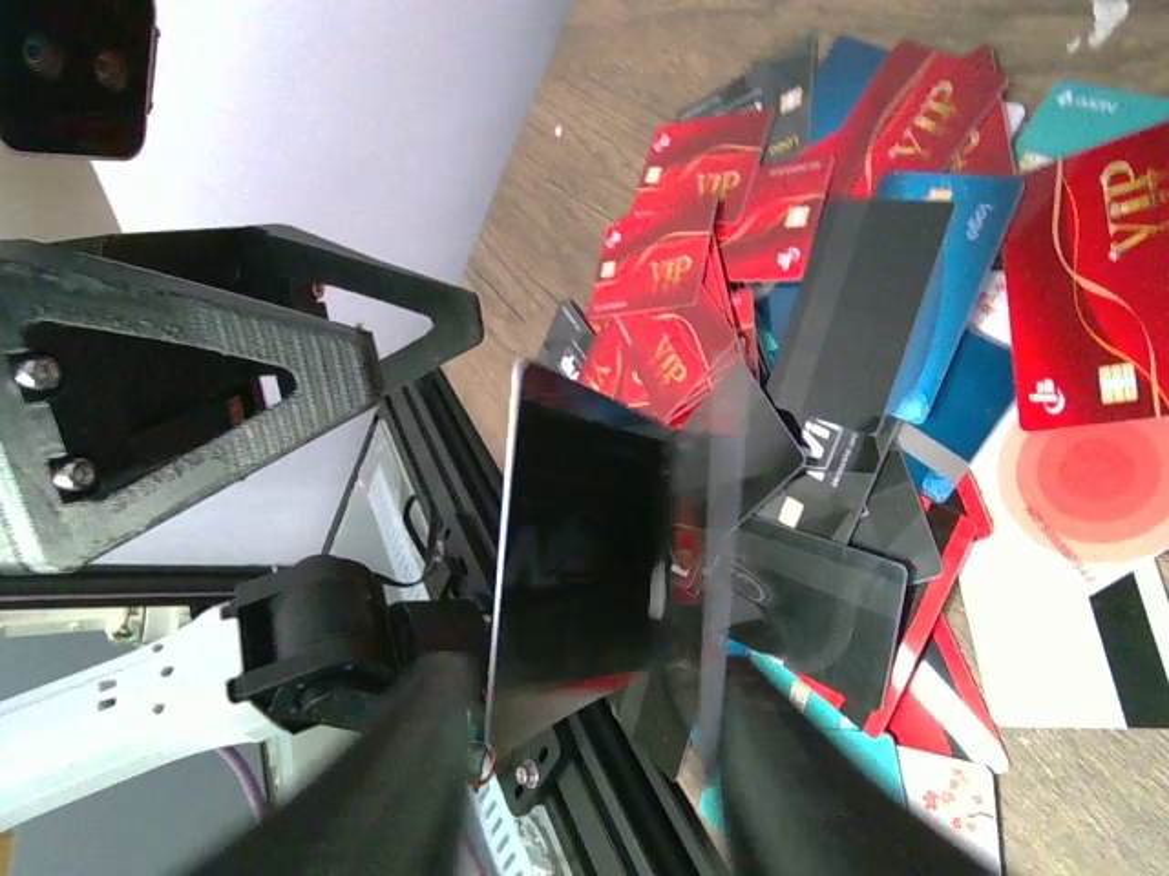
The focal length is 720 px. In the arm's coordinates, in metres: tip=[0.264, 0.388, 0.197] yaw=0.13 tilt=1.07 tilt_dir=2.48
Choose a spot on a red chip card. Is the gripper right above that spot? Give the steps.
Red chip card: at (1085, 256)
Going straight down, the gripper lands at: (1094, 650)
Offset right in the picture ~ 0.016 m
Offset up in the picture ~ 0.115 m
Picture right, in the arm's axes = (cos(yaw), sin(yaw)) = (cos(0.13), sin(0.13)) = (0.992, 0.130)
Picture up, in the arm's axes = (-sin(yaw), cos(yaw)) = (-0.130, 0.992)
Move = offset right * picture right + offset up * picture up = 0.016 * (0.992, 0.130) + 0.115 * (-0.130, 0.992) = (0.001, 0.116) m
New position = tip + move = (0.264, 0.388) + (0.001, 0.116) = (0.265, 0.504) m
Distance to move = sqrt(0.001**2 + 0.116**2) = 0.116 m
Lined up (within 0.02 m)? 0.116 >= 0.02, so no
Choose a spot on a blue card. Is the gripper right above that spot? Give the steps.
Blue card: at (1078, 117)
Going straight down, the gripper lands at: (1094, 650)
Offset right in the picture ~ 0.021 m, after correcting for the viewing angle (in raw pixels, the point is left of the landing spot)
Offset up in the picture ~ 0.161 m
Picture right, in the arm's axes = (cos(yaw), sin(yaw)) = (cos(0.13), sin(0.13)) = (0.992, 0.130)
Picture up, in the arm's axes = (-sin(yaw), cos(yaw)) = (-0.130, 0.992)
Move = offset right * picture right + offset up * picture up = 0.021 * (0.992, 0.130) + 0.161 * (-0.130, 0.992) = (0.000, 0.162) m
New position = tip + move = (0.264, 0.388) + (0.000, 0.162) = (0.264, 0.550) m
Distance to move = sqrt(0.000**2 + 0.162**2) = 0.162 m
Lined up (within 0.02 m)? 0.162 >= 0.02, so no
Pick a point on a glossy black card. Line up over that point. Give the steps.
Glossy black card: at (817, 601)
Going straight down, the gripper lands at: (1094, 650)
Offset right in the picture ~ -0.088 m
Offset up in the picture ~ 0.015 m
Picture right, in the arm's axes = (cos(yaw), sin(yaw)) = (cos(0.13), sin(0.13)) = (0.992, 0.130)
Picture up, in the arm's axes = (-sin(yaw), cos(yaw)) = (-0.130, 0.992)
Move = offset right * picture right + offset up * picture up = -0.088 * (0.992, 0.130) + 0.015 * (-0.130, 0.992) = (-0.089, 0.003) m
New position = tip + move = (0.264, 0.388) + (-0.089, 0.003) = (0.175, 0.391) m
Distance to move = sqrt((-0.089)**2 + 0.003**2) = 0.089 m
Lined up before the move (within 0.02 m)? 0.089 >= 0.02, so no
